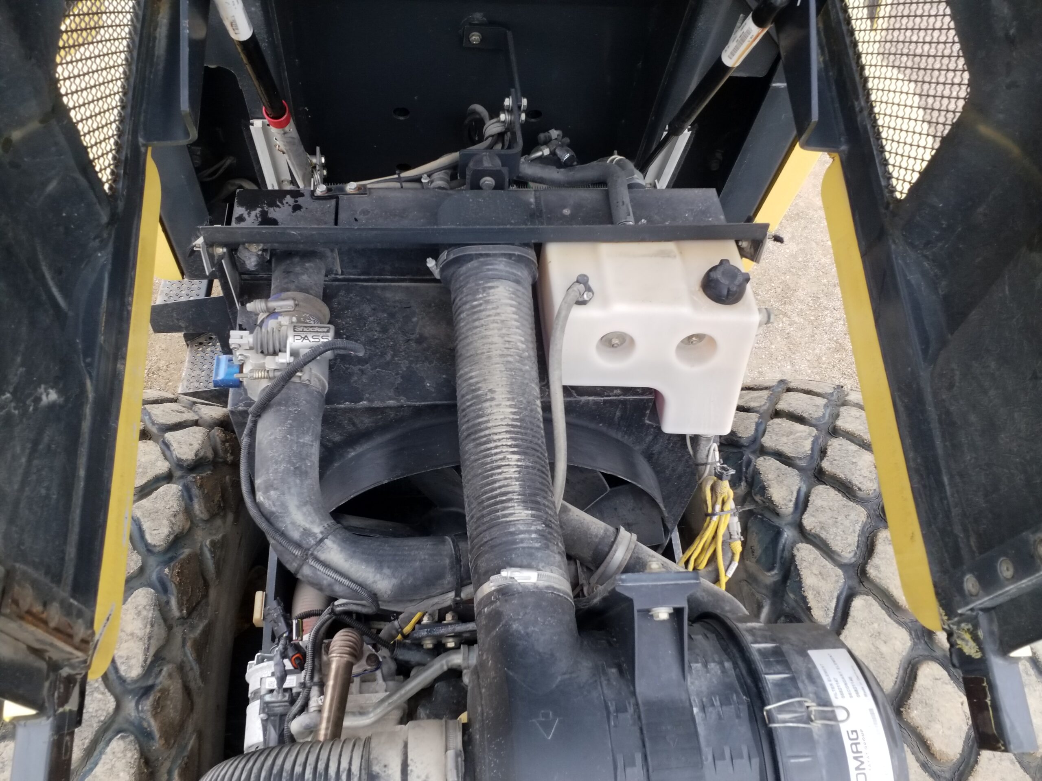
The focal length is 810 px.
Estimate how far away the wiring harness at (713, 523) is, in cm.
138.0
